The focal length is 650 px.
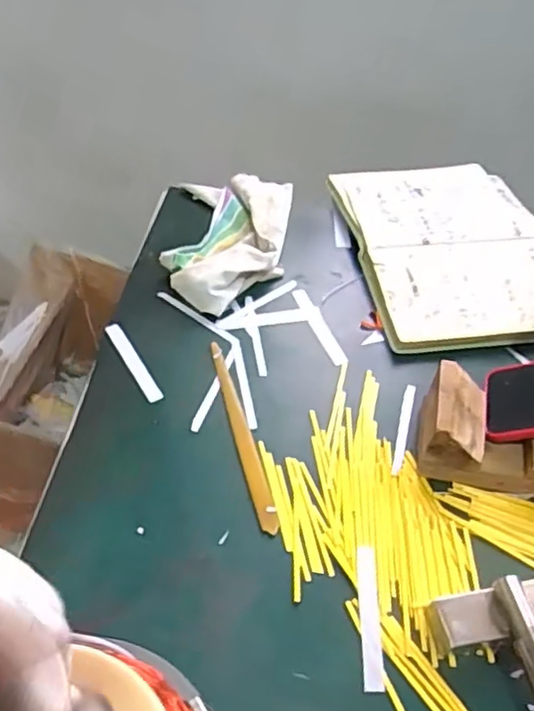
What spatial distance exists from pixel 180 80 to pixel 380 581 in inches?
62.20

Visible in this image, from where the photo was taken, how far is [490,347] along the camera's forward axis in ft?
2.241

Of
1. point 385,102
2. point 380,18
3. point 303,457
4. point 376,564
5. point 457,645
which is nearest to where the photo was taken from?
point 457,645

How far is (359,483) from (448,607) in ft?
0.437

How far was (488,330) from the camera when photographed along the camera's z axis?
679 millimetres

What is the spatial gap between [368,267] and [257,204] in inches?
6.11

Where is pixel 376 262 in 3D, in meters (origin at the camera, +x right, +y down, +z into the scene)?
(0.117, -0.097, 0.723)

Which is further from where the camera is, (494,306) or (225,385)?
(494,306)

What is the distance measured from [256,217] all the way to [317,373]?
22.3 centimetres

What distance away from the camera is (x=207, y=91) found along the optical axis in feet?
5.849

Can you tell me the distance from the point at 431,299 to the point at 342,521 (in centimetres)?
27.1

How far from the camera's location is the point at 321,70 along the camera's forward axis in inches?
65.39

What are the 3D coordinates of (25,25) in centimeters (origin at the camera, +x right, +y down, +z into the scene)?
(-59.5, -80.1, 168.0)

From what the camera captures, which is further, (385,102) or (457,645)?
(385,102)

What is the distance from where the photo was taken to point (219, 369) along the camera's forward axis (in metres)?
0.640

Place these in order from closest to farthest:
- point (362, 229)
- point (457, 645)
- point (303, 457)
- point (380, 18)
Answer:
point (457, 645)
point (303, 457)
point (362, 229)
point (380, 18)

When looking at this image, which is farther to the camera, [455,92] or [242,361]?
[455,92]

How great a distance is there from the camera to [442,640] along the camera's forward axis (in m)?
0.473

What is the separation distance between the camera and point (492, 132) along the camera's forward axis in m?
1.576

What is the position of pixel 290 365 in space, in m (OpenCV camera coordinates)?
(0.023, 0.012, 0.656)

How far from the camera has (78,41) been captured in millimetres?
1714

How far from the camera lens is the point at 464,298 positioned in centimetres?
69.3

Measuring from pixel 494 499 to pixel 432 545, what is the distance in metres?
0.079
